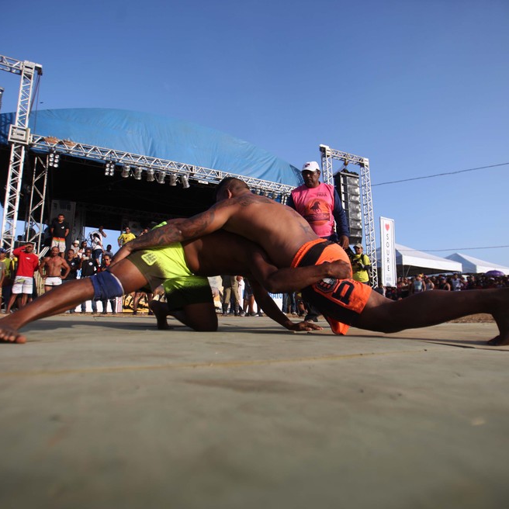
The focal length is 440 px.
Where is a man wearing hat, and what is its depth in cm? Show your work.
Location: (320, 212)
Opposite edges: (312, 161), (316, 320)
Span in pixels = √((316 - 312)² + (320 - 161)²) = 159 px
True span ≈ 173.5 cm
Distance = focal length × true span / span in pixels = 440 × 173.5 / 159 = 480.1 cm
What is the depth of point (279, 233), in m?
3.158
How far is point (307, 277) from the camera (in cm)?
290.5
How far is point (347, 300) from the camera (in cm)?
295.5
